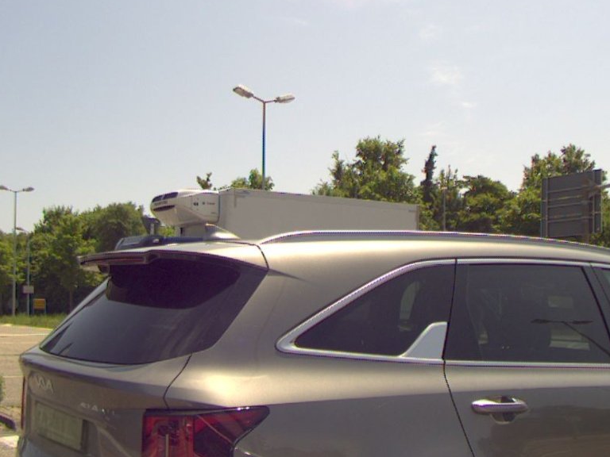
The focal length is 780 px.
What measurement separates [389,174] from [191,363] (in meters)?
49.6

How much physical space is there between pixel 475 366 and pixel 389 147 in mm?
59598

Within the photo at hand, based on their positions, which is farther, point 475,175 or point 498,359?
point 475,175

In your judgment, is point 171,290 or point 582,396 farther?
point 582,396

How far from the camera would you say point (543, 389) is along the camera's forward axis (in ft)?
9.40

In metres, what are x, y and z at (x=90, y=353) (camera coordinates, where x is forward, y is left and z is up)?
(2.07, 0.58, -0.33)

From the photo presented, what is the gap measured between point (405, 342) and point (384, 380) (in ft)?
5.10

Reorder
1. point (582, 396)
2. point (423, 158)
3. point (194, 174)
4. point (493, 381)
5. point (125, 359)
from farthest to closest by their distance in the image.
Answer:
1. point (194, 174)
2. point (423, 158)
3. point (582, 396)
4. point (493, 381)
5. point (125, 359)

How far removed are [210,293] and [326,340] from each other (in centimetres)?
40

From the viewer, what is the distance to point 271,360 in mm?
2302

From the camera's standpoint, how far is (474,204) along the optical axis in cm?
5741

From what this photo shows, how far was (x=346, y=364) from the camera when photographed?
2520 millimetres

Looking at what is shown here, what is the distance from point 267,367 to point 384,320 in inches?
75.9

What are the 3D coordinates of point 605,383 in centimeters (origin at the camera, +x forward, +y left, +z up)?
(315, -119, -60)

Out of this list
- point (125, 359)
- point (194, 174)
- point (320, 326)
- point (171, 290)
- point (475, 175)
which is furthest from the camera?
point (194, 174)

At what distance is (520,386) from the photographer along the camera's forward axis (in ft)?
9.29

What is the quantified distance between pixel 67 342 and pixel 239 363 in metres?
0.50

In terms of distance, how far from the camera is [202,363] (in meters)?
2.21

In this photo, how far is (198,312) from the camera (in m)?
2.28

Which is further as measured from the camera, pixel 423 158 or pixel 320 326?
pixel 423 158

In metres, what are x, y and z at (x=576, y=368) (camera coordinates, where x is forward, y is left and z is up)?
(3.07, -1.05, -0.53)

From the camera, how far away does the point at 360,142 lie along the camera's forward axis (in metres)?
61.5

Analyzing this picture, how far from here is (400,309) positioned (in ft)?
13.2
